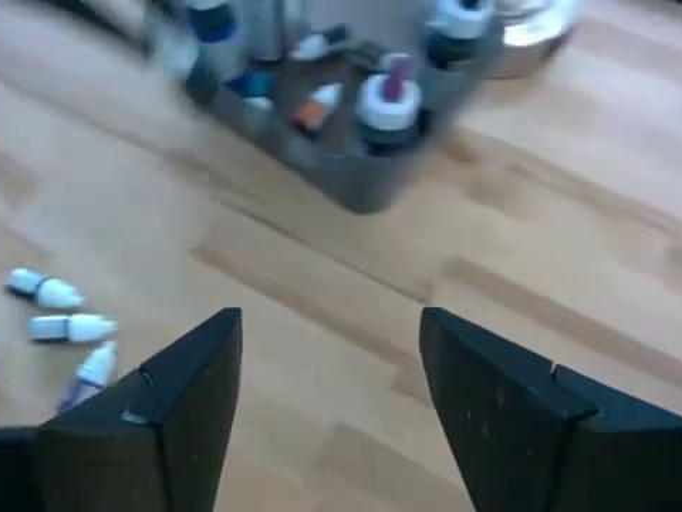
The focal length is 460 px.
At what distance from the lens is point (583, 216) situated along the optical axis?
0.338 m

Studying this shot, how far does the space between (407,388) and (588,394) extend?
221 mm

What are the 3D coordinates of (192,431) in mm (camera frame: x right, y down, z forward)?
(-22, 27, 68)

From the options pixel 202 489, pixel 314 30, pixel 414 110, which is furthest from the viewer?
pixel 314 30

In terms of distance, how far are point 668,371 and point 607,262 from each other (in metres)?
0.074

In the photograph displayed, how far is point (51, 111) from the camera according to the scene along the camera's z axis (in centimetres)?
33.7

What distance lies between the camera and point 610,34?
0.409 m

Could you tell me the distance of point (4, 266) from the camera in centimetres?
28.9

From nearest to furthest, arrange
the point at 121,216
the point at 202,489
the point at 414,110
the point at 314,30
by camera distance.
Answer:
the point at 202,489
the point at 414,110
the point at 121,216
the point at 314,30

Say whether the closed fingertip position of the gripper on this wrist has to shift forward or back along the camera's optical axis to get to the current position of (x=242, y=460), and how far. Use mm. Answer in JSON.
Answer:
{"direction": "forward", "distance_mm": 148}

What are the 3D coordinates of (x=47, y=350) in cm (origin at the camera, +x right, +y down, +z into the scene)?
(-18.2, 5.9, 27.0)

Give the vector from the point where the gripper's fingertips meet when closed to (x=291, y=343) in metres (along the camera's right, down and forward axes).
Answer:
(-0.031, 0.036, 0.176)

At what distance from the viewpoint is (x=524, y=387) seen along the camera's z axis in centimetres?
7.1

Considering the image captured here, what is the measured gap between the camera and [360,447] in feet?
0.875

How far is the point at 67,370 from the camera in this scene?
0.267m

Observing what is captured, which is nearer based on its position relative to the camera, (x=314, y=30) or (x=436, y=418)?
(x=436, y=418)

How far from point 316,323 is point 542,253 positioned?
16.0 centimetres

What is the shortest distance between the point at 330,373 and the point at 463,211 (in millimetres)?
146

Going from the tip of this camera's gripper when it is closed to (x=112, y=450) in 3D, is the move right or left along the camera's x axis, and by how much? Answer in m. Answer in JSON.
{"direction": "left", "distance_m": 0.023}

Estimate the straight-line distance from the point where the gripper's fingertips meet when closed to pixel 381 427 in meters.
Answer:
0.183

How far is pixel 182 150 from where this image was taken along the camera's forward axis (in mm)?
333

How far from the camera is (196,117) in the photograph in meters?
0.345

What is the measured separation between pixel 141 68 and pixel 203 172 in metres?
0.115

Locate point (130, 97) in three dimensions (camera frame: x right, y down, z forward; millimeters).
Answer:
(-165, -124, 348)

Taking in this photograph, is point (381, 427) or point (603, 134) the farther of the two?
point (603, 134)

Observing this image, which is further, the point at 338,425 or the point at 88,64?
the point at 88,64

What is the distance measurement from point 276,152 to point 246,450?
194mm
